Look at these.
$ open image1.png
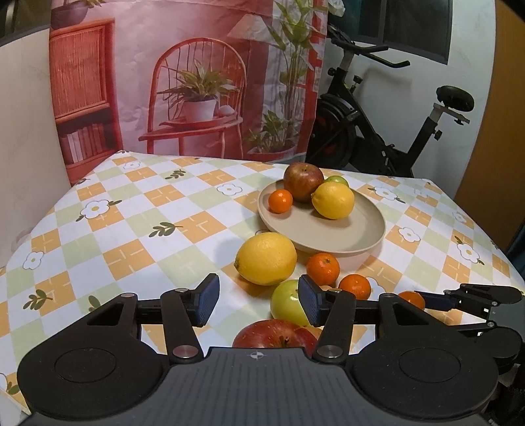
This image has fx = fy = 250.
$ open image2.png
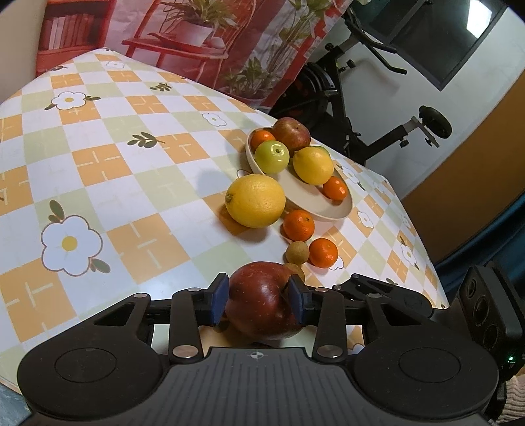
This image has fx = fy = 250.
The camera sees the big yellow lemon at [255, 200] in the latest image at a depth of 0.233 m.
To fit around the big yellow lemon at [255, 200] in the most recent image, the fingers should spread 0.061 m.
